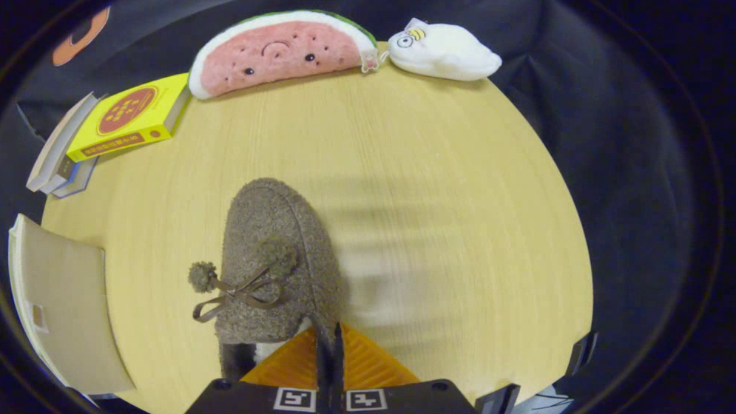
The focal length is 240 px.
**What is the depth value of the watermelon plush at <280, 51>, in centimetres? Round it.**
25 centimetres

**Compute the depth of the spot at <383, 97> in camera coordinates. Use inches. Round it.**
13 inches

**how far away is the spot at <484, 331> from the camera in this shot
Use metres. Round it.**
0.18 metres

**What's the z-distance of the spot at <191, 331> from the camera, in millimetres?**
152 millimetres

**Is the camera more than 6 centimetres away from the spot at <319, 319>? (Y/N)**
Y

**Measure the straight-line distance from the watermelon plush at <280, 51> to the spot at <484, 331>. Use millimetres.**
468 millimetres

